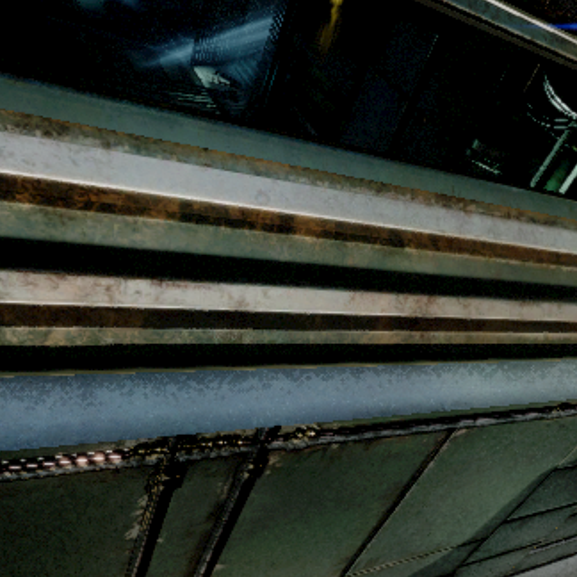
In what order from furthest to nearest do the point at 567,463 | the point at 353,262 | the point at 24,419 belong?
the point at 567,463 → the point at 353,262 → the point at 24,419

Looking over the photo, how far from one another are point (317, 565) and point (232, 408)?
1.07 metres

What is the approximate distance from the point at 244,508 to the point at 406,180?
1.18 m

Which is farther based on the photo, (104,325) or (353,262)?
(353,262)

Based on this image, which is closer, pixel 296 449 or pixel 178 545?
pixel 296 449

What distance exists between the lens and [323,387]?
1582mm

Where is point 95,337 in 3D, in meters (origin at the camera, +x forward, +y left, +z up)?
(1.41, 0.46, -0.13)

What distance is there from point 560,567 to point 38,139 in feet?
14.3

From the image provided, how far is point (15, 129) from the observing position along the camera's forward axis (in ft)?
4.59

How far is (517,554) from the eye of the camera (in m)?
3.17

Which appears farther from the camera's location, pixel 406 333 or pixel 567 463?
pixel 567 463

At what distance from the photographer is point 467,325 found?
2.01 m

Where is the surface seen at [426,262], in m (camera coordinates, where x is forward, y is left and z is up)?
(1.95, -0.48, 0.08)

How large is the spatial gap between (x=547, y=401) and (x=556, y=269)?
25.1 inches

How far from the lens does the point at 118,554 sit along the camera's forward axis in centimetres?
151

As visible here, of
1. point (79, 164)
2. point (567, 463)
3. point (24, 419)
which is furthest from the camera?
point (567, 463)

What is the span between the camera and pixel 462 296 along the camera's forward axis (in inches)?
79.2

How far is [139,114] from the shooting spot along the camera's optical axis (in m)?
1.54

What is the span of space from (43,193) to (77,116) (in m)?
0.21

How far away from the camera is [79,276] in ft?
4.64

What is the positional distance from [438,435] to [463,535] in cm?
110

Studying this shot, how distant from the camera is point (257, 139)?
1694 millimetres

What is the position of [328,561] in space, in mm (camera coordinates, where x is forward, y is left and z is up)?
(2110, -159, -1078)
